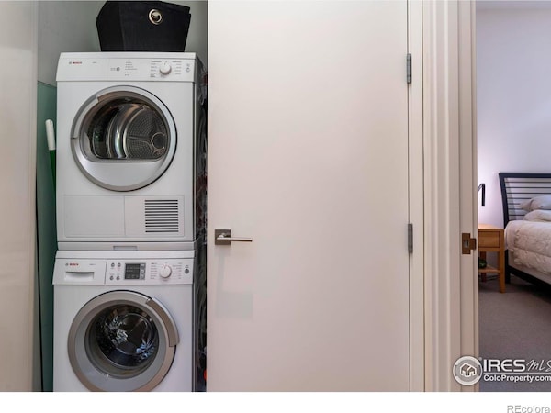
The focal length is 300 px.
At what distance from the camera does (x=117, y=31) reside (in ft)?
4.93

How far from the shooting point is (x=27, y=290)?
134 cm

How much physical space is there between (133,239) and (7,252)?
0.48 metres

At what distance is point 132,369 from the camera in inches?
55.9

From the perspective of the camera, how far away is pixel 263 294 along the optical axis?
1317 millimetres

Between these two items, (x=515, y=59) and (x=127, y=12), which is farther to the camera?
(x=515, y=59)

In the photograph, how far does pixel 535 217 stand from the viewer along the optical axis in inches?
134

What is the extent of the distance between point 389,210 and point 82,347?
1.51 meters

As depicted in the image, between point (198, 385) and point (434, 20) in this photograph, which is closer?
point (434, 20)

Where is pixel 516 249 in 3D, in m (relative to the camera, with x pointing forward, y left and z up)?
(3.28, -2.61, -0.46)

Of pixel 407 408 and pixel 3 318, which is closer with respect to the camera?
pixel 407 408

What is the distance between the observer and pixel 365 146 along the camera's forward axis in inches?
51.5

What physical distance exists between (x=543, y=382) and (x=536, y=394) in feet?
3.94

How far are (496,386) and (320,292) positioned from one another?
1.18 meters

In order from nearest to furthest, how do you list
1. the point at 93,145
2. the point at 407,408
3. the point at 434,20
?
the point at 407,408, the point at 434,20, the point at 93,145

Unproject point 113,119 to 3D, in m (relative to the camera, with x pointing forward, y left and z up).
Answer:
(1.52, 0.83, 0.44)

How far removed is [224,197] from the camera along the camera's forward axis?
1.32m

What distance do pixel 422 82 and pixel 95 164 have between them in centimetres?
148

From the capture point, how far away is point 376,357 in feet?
4.27

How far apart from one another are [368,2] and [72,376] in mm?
2113

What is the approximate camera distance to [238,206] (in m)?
1.32

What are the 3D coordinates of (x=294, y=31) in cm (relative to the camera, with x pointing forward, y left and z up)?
(131, -8, 76)

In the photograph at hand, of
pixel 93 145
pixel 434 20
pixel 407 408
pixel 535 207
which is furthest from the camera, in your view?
pixel 535 207
